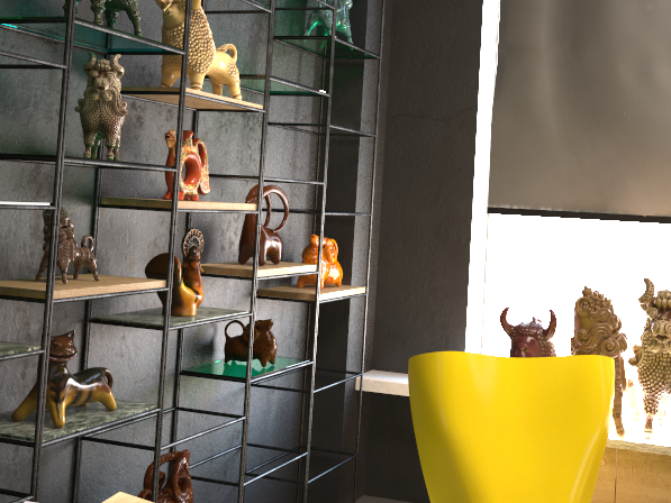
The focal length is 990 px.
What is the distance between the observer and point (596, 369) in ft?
9.93

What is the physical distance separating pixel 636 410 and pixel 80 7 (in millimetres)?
2523

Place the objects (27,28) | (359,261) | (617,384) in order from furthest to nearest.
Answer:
(359,261)
(617,384)
(27,28)

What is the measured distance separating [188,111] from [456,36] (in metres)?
1.54

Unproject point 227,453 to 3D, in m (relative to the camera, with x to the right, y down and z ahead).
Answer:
(-0.39, 0.74, 3.82)

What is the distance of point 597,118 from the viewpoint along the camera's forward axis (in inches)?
163

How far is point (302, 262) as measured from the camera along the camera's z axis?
13.2 ft

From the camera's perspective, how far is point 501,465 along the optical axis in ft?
9.74

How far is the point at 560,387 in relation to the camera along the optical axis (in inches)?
120

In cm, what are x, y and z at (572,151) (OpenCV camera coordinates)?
(102, -43, 421)

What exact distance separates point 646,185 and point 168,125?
79.1 inches

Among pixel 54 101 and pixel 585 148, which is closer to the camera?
pixel 54 101

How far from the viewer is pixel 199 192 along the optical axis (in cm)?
325

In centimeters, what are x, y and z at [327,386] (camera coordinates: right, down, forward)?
(-3, 52, 395)

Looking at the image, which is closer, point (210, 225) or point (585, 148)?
point (210, 225)

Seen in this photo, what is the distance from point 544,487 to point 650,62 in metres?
1.97

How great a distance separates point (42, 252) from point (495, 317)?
8.00ft

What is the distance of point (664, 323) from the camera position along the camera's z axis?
3425 mm

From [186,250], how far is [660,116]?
2083 millimetres

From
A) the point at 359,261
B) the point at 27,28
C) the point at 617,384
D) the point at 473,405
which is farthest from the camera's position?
the point at 359,261

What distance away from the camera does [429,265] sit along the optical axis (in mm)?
4487

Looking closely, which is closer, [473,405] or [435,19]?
[473,405]

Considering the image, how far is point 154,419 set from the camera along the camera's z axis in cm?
338
